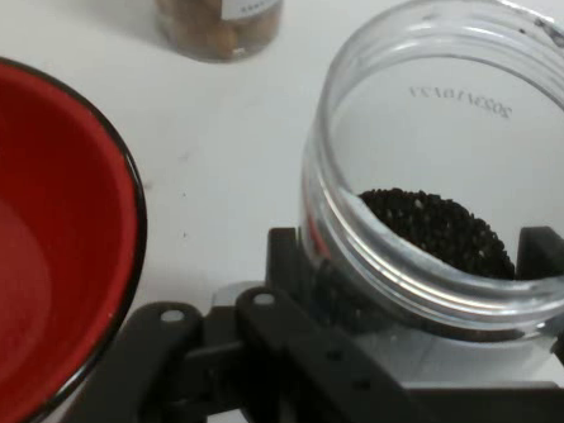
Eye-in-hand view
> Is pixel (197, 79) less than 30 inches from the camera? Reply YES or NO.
YES
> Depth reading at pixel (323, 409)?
~4.2 inches
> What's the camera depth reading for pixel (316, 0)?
~15.4 inches
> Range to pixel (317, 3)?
~15.4 inches
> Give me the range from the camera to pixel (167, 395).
~5.1 inches
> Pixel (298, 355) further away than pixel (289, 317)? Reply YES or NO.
NO
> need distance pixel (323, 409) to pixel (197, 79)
~10.7 inches
